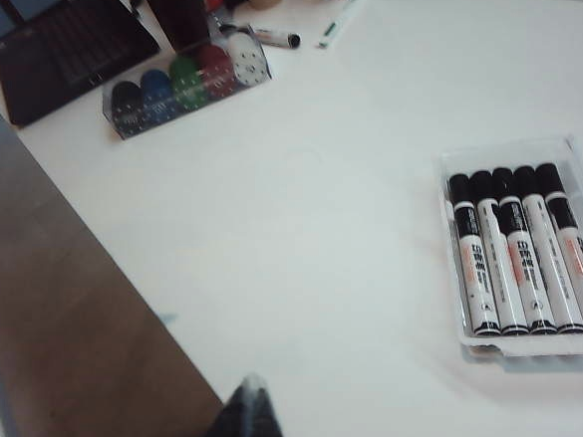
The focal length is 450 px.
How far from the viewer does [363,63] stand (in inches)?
20.98

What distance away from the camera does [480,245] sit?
319 mm

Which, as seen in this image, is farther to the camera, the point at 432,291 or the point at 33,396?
the point at 33,396

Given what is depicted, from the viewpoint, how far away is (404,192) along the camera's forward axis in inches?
15.33

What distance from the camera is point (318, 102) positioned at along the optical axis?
0.508 meters

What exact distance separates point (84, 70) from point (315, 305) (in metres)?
0.561

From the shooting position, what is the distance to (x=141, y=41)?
703mm

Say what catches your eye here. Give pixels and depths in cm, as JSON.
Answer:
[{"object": "packaging box", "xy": [567, 348], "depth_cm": 24.4}]

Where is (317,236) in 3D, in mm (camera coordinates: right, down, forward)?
(22, 15, 384)

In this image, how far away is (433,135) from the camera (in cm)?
42.4

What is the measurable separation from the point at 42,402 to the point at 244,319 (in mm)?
1213

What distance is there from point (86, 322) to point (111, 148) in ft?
3.396

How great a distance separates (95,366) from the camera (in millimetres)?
1298

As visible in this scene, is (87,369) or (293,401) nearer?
(293,401)

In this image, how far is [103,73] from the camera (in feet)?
2.243

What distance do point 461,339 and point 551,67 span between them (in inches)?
12.43

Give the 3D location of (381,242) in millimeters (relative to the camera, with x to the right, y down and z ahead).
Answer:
(72, 19, 363)

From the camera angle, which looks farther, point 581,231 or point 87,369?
point 87,369
